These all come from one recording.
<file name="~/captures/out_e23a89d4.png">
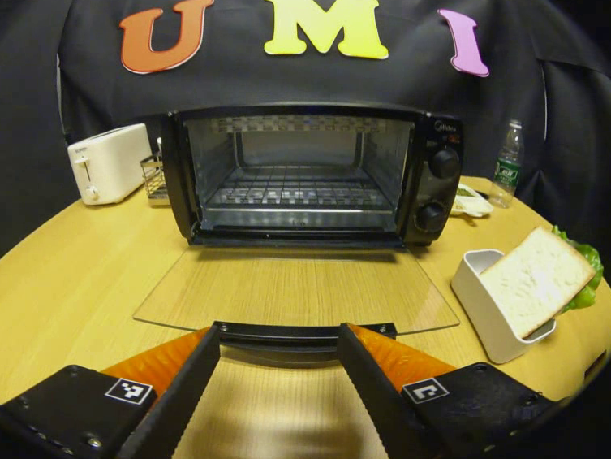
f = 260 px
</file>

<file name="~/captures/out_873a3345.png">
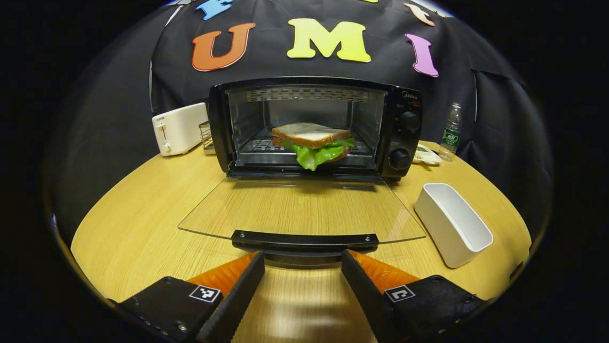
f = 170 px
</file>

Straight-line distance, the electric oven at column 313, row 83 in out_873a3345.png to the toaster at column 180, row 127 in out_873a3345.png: thirty-nine centimetres.
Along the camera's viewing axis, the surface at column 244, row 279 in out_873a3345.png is nine centimetres out.
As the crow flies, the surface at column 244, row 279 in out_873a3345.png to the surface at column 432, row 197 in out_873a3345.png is twenty-three centimetres.
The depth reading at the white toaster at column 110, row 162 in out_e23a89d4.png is thirty-seven centimetres.
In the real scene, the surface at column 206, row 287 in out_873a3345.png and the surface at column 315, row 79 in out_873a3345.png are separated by twenty-six centimetres, point to point.
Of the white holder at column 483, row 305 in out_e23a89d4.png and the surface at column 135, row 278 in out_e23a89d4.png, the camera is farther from the surface at column 135, row 278 in out_e23a89d4.png.
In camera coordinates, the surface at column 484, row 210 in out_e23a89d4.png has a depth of forty centimetres.
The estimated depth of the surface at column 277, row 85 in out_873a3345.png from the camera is twenty centimetres.
